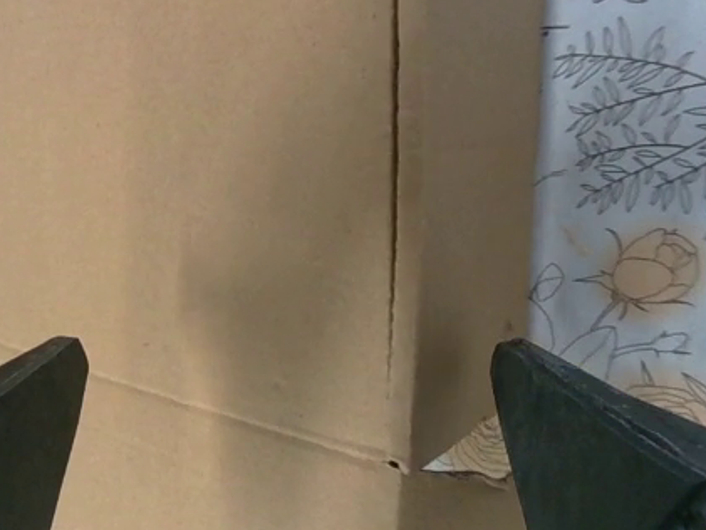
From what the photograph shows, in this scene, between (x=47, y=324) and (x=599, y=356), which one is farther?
(x=47, y=324)

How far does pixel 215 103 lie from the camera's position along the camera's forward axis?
161mm

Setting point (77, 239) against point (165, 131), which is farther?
point (77, 239)

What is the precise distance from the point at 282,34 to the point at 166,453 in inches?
4.28

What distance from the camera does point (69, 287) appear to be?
0.670 feet

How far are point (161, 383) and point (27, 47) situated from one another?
0.347 ft

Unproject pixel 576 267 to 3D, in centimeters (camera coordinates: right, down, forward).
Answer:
(5.4, 0.1, 18.1)

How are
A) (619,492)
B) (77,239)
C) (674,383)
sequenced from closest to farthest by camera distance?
(619,492), (674,383), (77,239)

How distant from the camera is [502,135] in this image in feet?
0.536

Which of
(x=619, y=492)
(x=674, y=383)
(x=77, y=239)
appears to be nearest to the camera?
(x=619, y=492)

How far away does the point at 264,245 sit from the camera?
15.7 cm

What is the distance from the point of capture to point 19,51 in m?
0.205

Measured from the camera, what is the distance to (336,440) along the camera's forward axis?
0.152m

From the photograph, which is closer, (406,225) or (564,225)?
(406,225)

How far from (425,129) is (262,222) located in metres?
0.042

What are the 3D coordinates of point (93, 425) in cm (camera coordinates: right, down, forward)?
(-7.6, 4.7, 20.5)

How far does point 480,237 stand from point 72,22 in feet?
0.402

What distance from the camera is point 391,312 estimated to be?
141 millimetres

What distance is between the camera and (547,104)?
0.590 feet

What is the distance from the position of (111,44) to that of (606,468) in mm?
150

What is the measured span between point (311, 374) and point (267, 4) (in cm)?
7.8

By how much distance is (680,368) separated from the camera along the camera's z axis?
17.1 cm

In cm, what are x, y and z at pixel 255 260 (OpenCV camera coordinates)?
(-2.2, -0.1, 16.0)
